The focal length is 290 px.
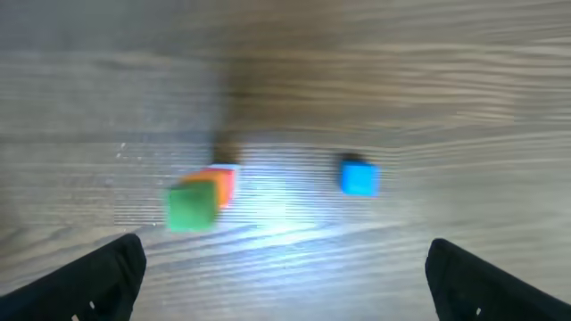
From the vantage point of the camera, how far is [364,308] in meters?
0.29

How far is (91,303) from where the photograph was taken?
2.99 inches

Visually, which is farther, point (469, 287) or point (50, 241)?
point (50, 241)

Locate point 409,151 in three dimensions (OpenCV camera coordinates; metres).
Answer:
(0.113, -0.012, 0.264)

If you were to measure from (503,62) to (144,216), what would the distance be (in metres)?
0.35

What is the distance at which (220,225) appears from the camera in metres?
0.28

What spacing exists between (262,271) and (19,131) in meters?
0.26

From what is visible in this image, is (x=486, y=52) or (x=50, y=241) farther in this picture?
(x=50, y=241)

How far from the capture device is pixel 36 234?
0.28m

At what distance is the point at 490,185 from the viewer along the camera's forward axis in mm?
268

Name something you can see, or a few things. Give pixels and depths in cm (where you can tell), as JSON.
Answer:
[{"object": "orange cube", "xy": [222, 182]}, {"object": "green cube", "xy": [192, 207], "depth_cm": 16.3}, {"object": "blue cube", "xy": [359, 178], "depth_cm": 24.2}]

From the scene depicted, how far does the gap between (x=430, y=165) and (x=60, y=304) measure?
0.27m

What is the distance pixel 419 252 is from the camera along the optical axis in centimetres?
27.8

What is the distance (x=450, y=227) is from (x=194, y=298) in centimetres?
25.8

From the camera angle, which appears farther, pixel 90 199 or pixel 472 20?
pixel 90 199

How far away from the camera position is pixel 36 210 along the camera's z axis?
0.28m

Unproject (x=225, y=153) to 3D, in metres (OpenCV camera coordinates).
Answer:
(-0.055, -0.009, 0.267)

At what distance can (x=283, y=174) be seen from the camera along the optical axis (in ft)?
0.88
